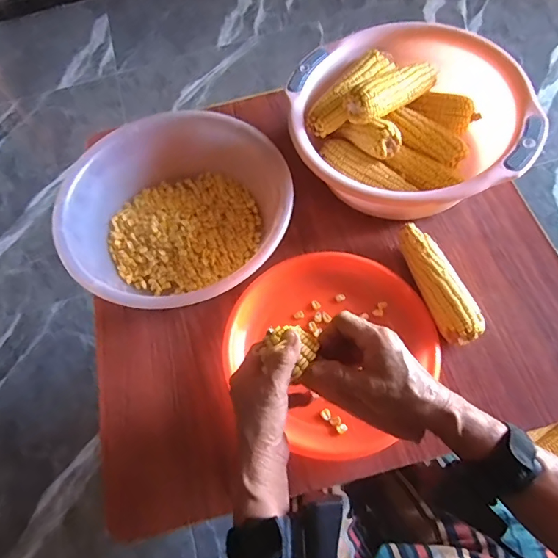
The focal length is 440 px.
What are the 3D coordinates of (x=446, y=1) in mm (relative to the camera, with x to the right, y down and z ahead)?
(618, -1029, 1631)

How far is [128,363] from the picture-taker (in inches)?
20.89

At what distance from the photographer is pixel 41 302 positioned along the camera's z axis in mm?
1083

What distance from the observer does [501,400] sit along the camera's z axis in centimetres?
48.2

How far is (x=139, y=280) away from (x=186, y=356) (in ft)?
0.399

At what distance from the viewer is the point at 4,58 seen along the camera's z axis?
1536 mm

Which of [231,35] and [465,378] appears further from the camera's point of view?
[231,35]

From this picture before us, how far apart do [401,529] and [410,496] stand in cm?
3.6

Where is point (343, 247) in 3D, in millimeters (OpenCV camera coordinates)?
(86, -42, 584)

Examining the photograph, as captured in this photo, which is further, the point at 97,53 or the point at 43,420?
the point at 97,53

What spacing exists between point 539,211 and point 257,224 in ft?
3.032

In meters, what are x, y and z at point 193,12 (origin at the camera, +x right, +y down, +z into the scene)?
(-0.309, -0.964, 1.591)

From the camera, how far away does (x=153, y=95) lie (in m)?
1.378

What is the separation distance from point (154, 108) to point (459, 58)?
1008mm

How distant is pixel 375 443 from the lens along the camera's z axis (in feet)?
1.533

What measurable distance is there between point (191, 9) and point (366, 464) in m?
1.687

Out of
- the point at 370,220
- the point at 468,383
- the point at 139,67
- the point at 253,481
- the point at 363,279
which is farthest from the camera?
the point at 139,67

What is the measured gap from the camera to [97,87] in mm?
1435

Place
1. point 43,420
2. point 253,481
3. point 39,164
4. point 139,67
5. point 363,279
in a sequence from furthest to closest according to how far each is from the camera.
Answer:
point 139,67
point 39,164
point 43,420
point 363,279
point 253,481

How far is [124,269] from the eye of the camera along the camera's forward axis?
578 mm

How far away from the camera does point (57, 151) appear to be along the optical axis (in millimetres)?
1316

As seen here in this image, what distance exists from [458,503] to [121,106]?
1404 mm

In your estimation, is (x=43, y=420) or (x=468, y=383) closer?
(x=468, y=383)
